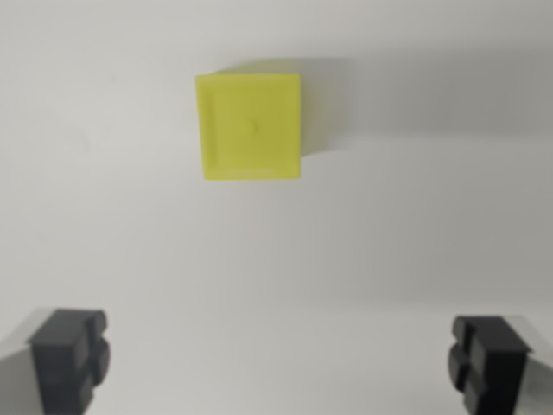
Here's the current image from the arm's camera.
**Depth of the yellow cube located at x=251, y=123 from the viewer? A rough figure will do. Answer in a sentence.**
In this image, the depth of the yellow cube located at x=251, y=123 is roughly 229 mm.

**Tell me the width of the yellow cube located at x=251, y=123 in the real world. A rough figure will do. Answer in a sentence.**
Width-wise, the yellow cube located at x=251, y=123 comes in at 52 mm.

